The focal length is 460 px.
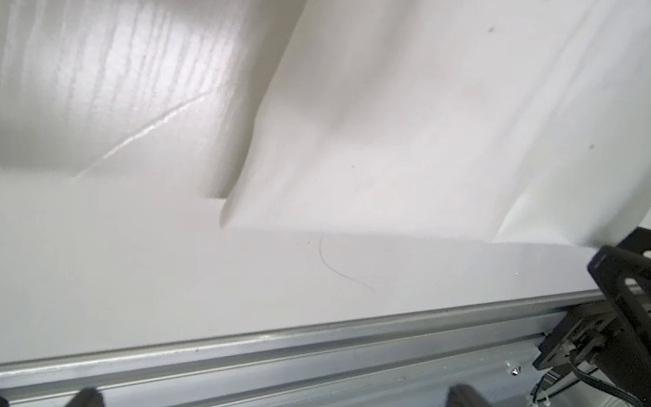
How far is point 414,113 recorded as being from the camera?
0.534 ft

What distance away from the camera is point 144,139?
0.124 metres

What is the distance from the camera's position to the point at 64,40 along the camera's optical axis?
98mm

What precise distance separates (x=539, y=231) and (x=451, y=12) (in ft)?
0.592

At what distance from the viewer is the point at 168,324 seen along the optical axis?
181 millimetres

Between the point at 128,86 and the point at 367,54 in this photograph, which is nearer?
the point at 128,86

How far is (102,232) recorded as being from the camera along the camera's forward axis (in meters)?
0.137

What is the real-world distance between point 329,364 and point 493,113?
0.158m

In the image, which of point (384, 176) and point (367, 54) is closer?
point (367, 54)

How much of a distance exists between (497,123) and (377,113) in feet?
0.202

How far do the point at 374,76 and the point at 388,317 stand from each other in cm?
16.0

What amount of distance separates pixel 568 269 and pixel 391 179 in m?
0.226

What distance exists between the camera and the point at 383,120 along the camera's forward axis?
0.159m

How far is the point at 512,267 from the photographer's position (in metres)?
0.304

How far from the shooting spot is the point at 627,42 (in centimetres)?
19.9

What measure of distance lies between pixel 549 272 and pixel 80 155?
1.030 feet

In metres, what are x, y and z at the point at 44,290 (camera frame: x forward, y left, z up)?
(0.141, 0.089, -0.025)

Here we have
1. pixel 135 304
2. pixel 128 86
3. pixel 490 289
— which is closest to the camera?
pixel 128 86

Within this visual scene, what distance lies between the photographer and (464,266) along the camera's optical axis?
10.65 inches

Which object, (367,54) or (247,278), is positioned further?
(247,278)

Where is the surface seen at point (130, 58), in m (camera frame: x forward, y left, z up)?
(0.108, 0.049, 0.034)

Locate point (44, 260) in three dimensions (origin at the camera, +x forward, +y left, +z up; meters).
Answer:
(0.134, 0.085, -0.016)

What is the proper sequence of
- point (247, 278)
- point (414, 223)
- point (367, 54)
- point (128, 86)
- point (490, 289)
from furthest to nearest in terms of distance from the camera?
point (490, 289), point (414, 223), point (247, 278), point (367, 54), point (128, 86)
